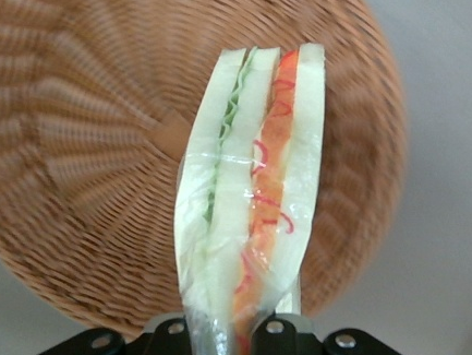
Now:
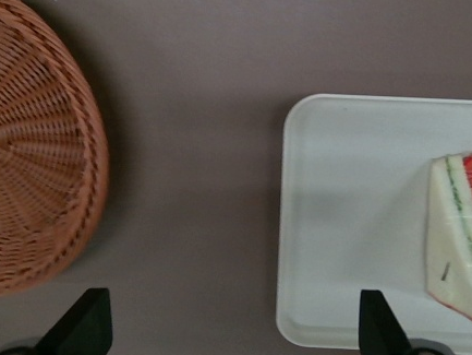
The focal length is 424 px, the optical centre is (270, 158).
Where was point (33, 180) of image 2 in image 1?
hidden
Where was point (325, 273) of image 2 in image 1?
out of view
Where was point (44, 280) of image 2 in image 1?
hidden
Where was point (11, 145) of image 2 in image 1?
hidden
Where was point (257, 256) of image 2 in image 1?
out of view
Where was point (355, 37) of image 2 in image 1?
out of view
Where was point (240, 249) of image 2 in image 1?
out of view
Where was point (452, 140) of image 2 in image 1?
out of view
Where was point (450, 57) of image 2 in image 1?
out of view
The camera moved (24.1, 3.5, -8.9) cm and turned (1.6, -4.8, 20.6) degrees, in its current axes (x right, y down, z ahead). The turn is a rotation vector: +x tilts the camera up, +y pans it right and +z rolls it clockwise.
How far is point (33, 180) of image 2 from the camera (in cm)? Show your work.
Same point in image 1: hidden, so can't triangulate
Depth ≈ 40.0 cm
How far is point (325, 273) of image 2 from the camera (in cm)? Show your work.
Same point in image 1: out of view, so can't triangulate
Depth ≈ 42.9 cm
